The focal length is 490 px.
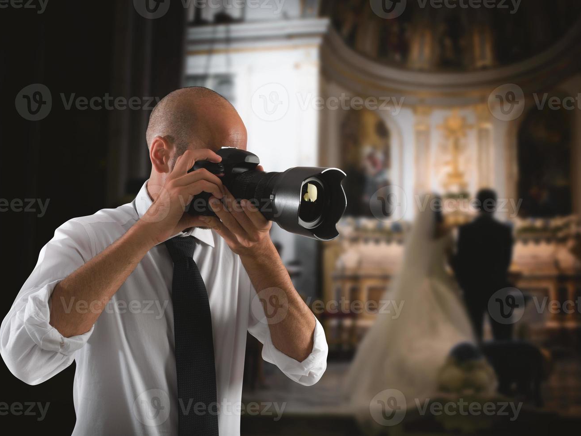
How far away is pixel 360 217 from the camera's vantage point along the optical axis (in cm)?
413

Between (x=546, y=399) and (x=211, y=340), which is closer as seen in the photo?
(x=211, y=340)

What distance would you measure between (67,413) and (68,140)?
6.09 feet

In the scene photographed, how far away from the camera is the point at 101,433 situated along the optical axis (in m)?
1.05

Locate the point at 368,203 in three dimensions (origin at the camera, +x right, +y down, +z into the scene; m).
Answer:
(0.67, -0.12, 4.20)

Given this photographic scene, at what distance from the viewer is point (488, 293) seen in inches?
151

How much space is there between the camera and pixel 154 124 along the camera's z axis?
1208 millimetres

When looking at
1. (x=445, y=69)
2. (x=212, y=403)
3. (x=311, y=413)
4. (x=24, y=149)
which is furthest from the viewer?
(x=445, y=69)

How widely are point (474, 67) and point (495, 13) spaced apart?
19.0 inches

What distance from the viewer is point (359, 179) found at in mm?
4250

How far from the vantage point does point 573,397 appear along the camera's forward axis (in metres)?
3.58

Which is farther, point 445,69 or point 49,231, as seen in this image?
point 445,69

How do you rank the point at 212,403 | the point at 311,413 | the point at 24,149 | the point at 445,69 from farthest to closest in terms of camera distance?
the point at 445,69, the point at 311,413, the point at 24,149, the point at 212,403

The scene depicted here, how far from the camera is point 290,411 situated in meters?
3.69

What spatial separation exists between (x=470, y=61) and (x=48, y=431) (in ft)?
14.0

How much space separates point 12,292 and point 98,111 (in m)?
1.45

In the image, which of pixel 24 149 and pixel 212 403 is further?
pixel 24 149

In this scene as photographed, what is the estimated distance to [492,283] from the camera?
12.7ft

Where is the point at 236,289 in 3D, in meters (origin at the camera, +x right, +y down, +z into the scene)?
(-0.14, 0.18, 1.25)

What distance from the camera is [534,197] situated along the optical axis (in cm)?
394

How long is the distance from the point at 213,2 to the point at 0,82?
77.6 inches

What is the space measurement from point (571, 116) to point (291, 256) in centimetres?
254

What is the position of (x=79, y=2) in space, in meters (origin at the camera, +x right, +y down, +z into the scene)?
(-1.50, -1.53, 3.51)
